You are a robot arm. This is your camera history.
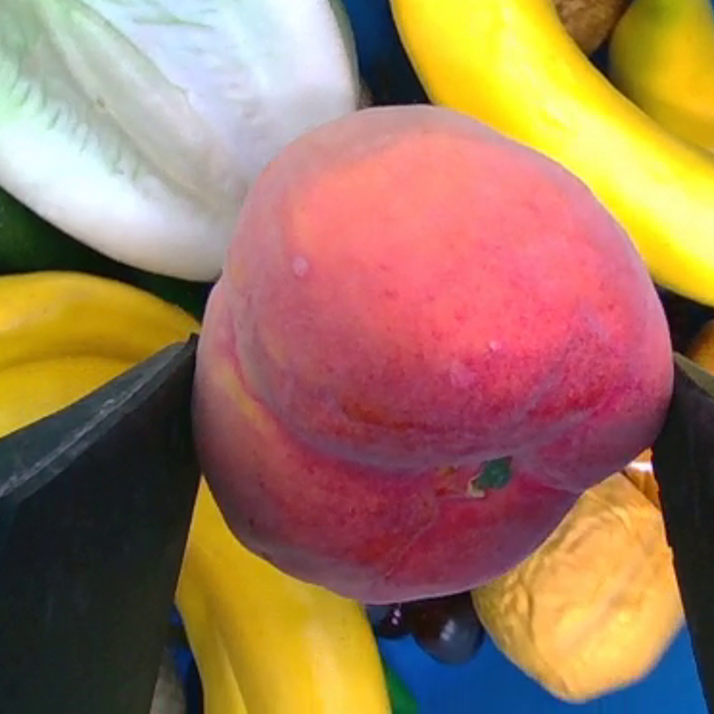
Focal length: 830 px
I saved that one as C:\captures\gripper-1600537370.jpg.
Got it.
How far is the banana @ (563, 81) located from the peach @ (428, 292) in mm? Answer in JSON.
{"estimate_mm": 88}
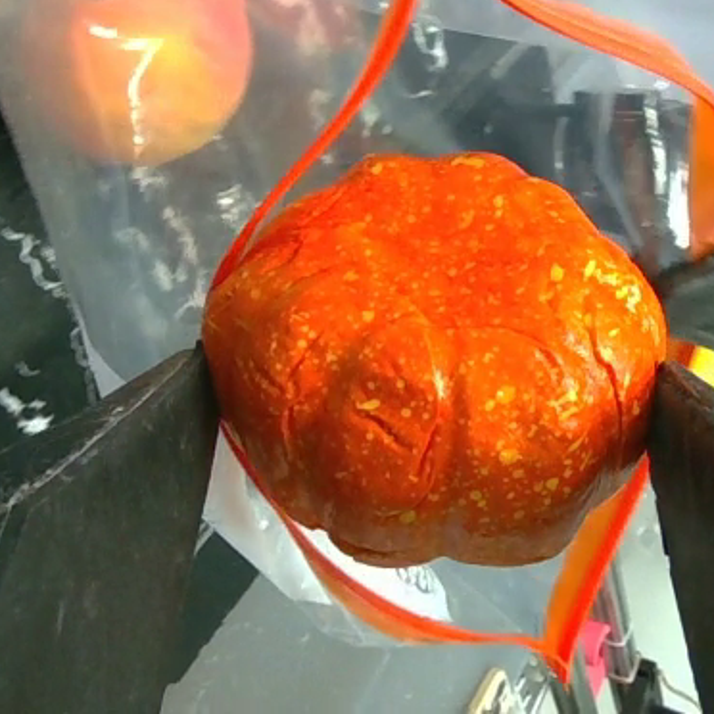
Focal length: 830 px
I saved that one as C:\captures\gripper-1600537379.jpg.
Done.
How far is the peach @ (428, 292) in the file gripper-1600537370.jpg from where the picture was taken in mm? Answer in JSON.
{"estimate_mm": 100}
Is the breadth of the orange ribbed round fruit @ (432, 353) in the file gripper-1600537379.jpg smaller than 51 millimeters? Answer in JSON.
{"estimate": false}
